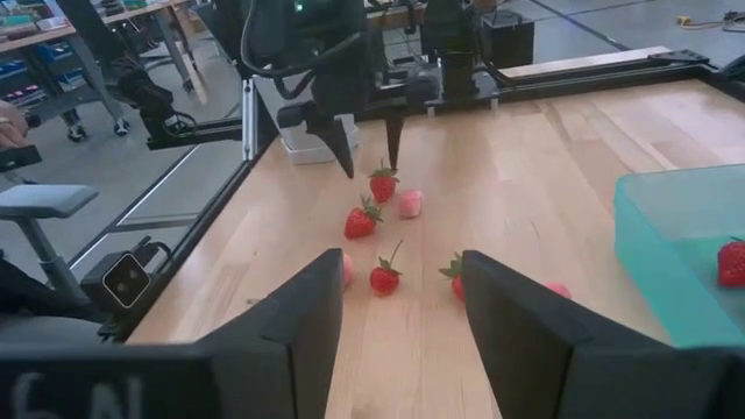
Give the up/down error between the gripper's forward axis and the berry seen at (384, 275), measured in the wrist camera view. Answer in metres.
Nudge it 0.123m down.
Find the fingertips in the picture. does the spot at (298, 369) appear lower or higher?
The spot at (298, 369) is lower in the picture.
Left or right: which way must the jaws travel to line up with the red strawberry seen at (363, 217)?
For the red strawberry seen at (363, 217), it's left.
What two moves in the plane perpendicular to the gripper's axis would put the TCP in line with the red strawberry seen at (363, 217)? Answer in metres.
The in-plane displacement from the gripper axis to the red strawberry seen at (363, 217) amounts to 0.020m to the left and 0.099m down.
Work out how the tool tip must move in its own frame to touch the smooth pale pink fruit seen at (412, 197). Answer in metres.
Go 0.035m to the right, 0.083m down and 0.312m forward.
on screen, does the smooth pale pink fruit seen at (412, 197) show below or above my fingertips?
The smooth pale pink fruit seen at (412, 197) appears above the fingertips in the frame.
